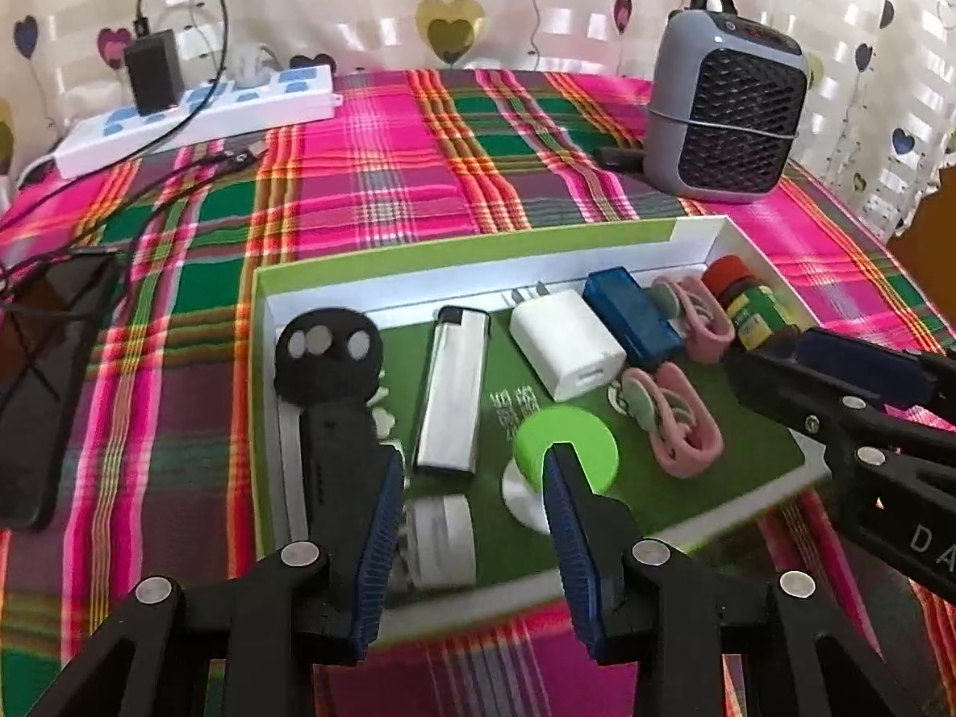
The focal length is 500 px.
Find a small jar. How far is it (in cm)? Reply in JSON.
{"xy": [753, 307], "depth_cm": 20.1}
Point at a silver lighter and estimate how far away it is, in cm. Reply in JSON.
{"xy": [452, 396], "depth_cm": 18.2}
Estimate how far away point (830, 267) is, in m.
0.284
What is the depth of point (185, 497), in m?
0.155
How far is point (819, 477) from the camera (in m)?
0.172
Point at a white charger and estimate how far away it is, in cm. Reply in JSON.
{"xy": [567, 352], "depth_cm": 18.7}
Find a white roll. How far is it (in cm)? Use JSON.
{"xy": [442, 541], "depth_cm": 12.9}
